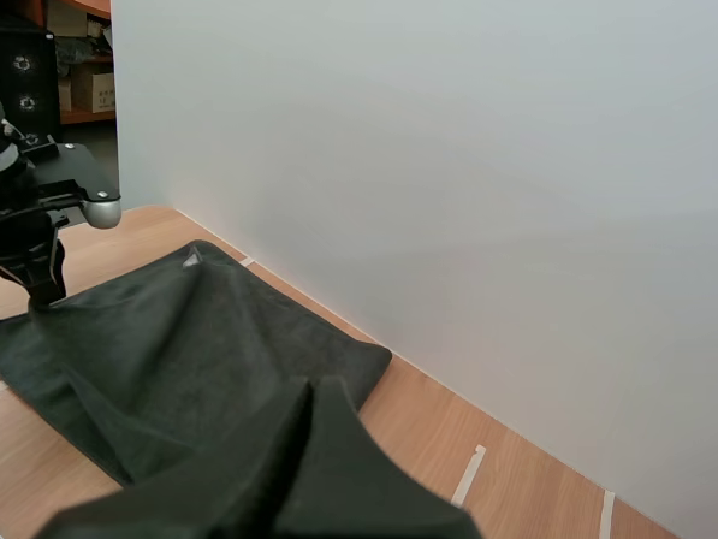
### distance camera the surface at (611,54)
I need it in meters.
About 0.411 meters from the camera.

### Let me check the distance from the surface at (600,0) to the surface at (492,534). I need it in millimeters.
roughly 535 millimeters

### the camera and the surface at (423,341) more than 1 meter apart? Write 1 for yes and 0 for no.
0

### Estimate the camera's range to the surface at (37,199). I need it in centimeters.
I'd estimate 39.0 centimeters.

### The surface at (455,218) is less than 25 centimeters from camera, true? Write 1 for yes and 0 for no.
0

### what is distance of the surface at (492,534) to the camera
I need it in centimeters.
49.3 centimeters or so.

